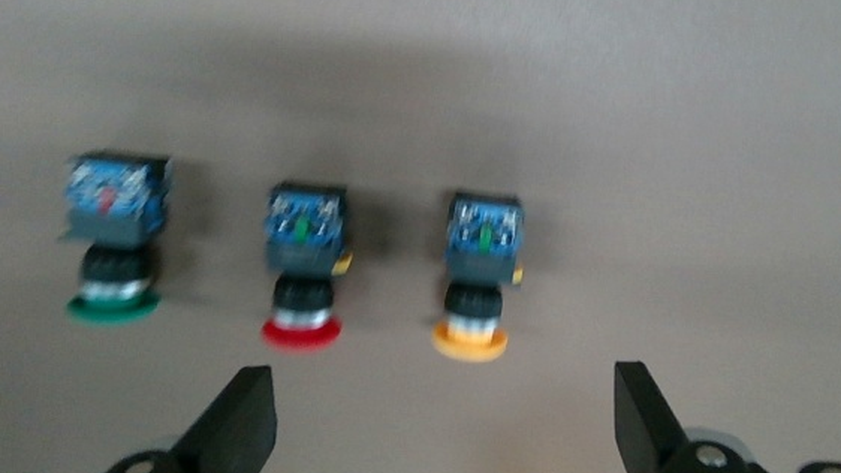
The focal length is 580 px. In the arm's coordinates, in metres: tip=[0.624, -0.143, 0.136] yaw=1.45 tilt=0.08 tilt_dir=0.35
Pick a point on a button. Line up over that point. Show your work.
Button: pixel (482, 280)
Going straight down, the gripper lands at: (448, 240)
Offset right in the image ≈ 0.016 m
Offset up in the image ≈ -0.020 m
Image right, in the arm's axes = (cos(yaw), sin(yaw)) = (cos(1.45), sin(1.45)) = (0.121, 0.993)
Image up, in the arm's axes = (-sin(yaw), cos(yaw)) = (-0.993, 0.121)
Move = offset right × image right + offset up × image up = 0.016 × (0.121, 0.993) + (-0.020) × (-0.993, 0.121) = (0.022, 0.013) m
New position = tip + move = (0.624, -0.143) + (0.022, 0.013) = (0.646, -0.130) m
Length of the move = √(0.022² + 0.013²) = 0.026 m
Lined up to begin with (within 0.02 m)? 0.026 ≥ 0.02, so no
